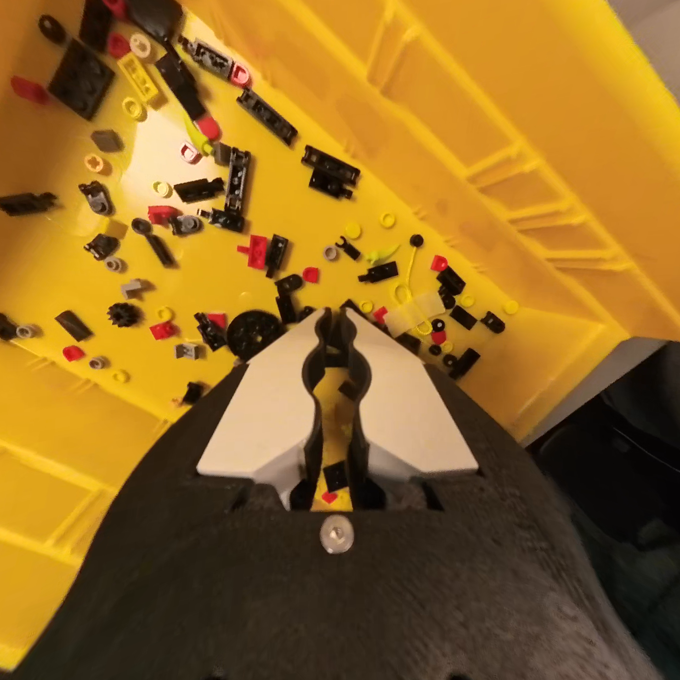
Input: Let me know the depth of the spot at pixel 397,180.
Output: 0.135 meters
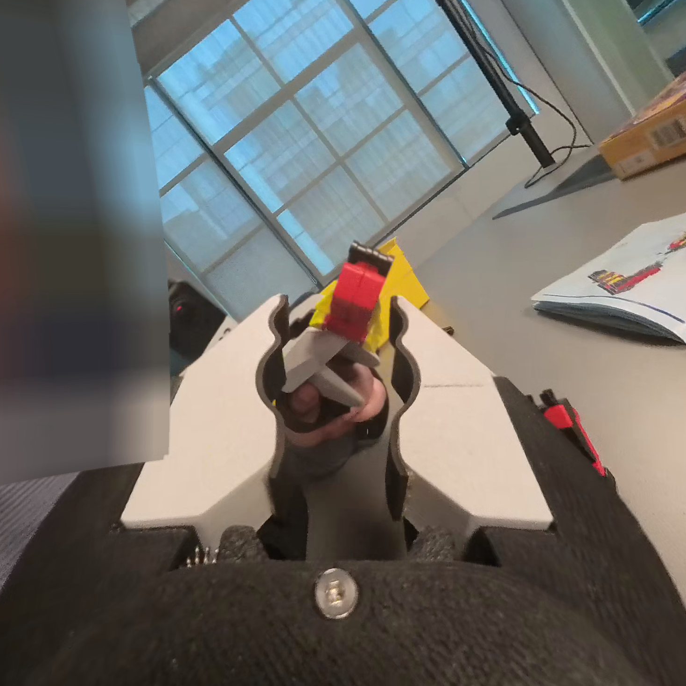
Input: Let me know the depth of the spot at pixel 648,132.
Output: 0.348 meters
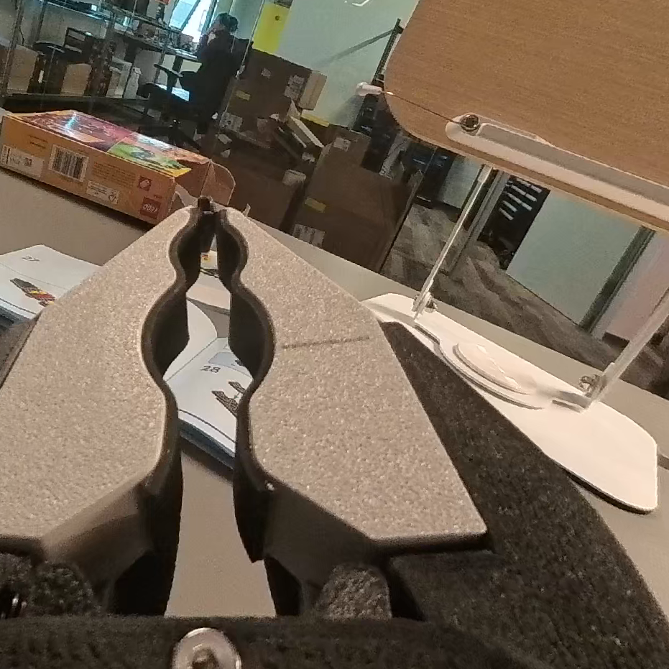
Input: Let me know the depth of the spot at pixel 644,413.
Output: 0.575 meters
